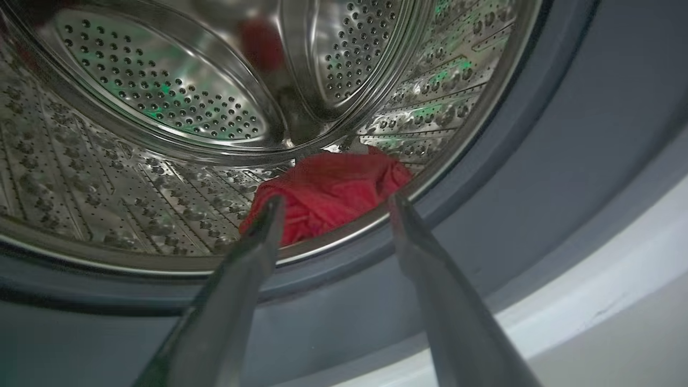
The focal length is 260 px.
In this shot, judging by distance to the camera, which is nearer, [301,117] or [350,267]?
[350,267]

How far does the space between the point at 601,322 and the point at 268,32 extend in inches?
18.39

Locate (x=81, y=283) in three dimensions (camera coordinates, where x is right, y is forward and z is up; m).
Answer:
(-0.141, 0.139, -0.053)

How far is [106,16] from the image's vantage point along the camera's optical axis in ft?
1.023

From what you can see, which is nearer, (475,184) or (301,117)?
(475,184)

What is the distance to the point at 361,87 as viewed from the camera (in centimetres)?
44.6

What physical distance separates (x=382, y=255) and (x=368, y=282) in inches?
0.88

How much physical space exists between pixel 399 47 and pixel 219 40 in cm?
26.4

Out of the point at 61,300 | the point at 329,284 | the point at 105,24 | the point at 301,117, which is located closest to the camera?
the point at 61,300

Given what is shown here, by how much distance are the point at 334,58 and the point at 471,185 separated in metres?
0.329

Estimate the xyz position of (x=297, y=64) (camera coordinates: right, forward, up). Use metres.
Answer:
(-0.067, 0.410, 0.189)

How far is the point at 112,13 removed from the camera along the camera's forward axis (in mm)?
311

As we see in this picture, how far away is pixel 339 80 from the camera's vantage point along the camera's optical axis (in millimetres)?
430

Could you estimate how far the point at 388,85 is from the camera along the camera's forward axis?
425 millimetres

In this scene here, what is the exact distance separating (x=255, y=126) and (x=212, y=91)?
0.259 feet

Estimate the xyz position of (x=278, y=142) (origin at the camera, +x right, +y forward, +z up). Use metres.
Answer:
(-0.107, 0.458, 0.076)

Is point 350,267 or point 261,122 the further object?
point 261,122

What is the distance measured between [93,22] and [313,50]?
0.275 metres

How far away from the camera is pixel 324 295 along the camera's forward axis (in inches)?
7.14

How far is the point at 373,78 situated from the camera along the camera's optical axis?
44.0cm

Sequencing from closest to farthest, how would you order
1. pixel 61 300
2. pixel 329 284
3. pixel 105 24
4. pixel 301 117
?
1. pixel 61 300
2. pixel 329 284
3. pixel 105 24
4. pixel 301 117

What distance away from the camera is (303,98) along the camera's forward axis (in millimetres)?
441

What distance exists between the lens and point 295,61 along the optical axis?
40.6cm
